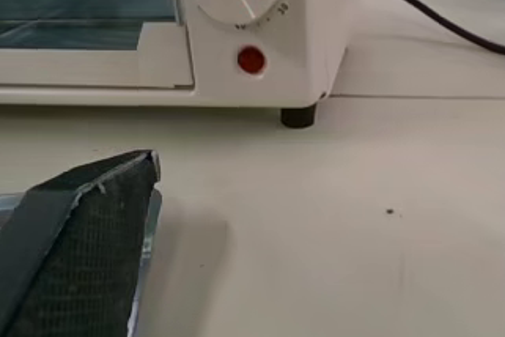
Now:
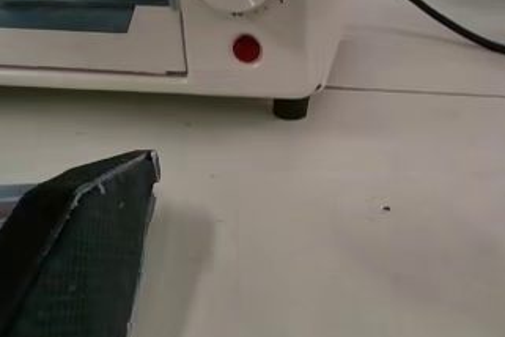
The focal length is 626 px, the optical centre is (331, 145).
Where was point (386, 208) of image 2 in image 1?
[389, 211]
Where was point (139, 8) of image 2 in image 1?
[146, 25]
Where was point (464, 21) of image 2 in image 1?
[471, 25]
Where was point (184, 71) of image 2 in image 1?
[191, 84]
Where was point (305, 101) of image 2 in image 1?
[312, 109]
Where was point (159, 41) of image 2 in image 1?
[166, 56]
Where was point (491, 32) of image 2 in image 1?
[497, 35]
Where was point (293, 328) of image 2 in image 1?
[297, 328]
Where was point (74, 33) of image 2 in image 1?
[85, 51]
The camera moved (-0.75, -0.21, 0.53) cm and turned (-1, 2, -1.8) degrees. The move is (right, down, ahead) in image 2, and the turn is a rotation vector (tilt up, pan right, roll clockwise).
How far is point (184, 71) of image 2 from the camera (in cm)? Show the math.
Match in image 1: (191, 84)
Lens distortion: small
Corrected for the turn = (191, 84) rotated by (1, -2, 1.8) degrees = (170, 68)
Shift in x = 170 - 184 = -14 px
Pixels from centre = 170 - 331 = -161 px
Depth = (focal length · move right - pixels from centre · move ahead) / shift = (626 · (-0.75) - (-161) · 0.53) / (-14) = (-469.5 - (-85.33)) / (-14) = -384.17 / (-14) = 27.4 cm
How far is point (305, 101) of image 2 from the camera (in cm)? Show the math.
Match in image 1: (312, 109)
Lens distortion: small
Corrected for the turn = (312, 109) rotated by (1, -2, 1.8) degrees = (291, 97)
Shift in x = 291 - 305 = -14 px
Pixels from centre = 291 - 331 = -40 px
Depth = (focal length · move right - pixels from centre · move ahead) / shift = (626 · (-0.75) - (-40) · 0.53) / (-14) = (-469.5 - (-21.2)) / (-14) = -448.3 / (-14) = 32.0 cm
